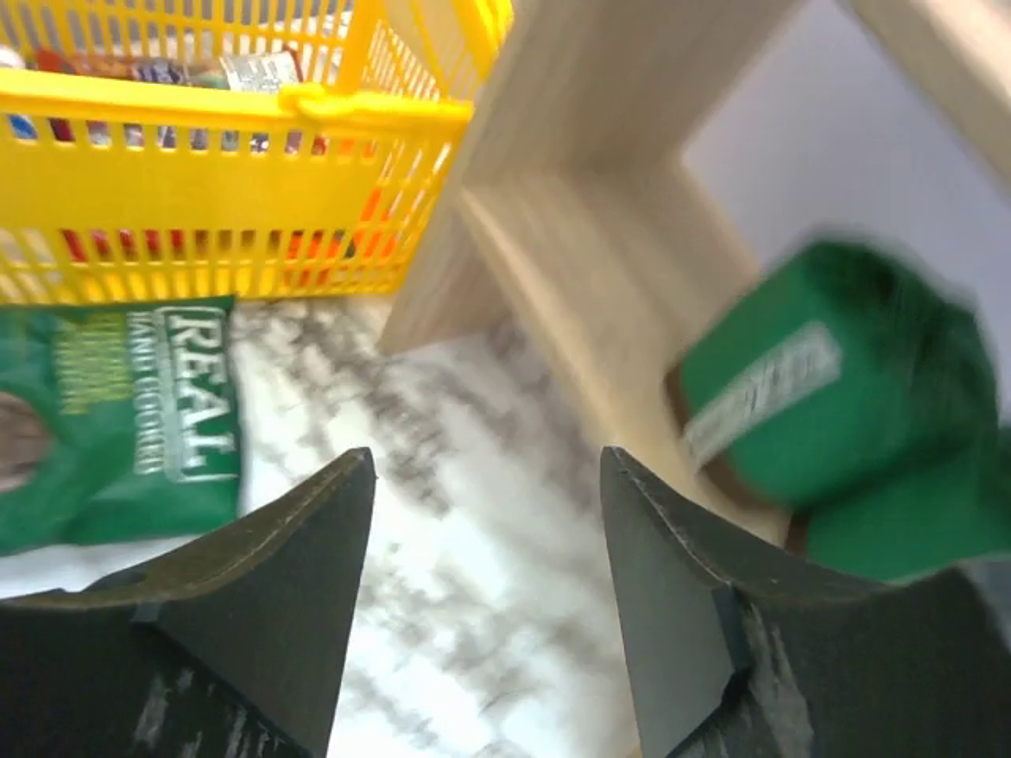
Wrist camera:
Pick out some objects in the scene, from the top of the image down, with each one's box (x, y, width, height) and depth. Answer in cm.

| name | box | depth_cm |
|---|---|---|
| yellow plastic basket | [0, 0, 512, 303] | 39.4 |
| wooden shelf | [458, 166, 329, 377] | 38.2 |
| green snack bag | [667, 240, 331, 272] | 25.4 |
| green snack bag | [0, 297, 240, 257] | 40.0 |
| green snack bag | [806, 433, 205, 148] | 25.6 |

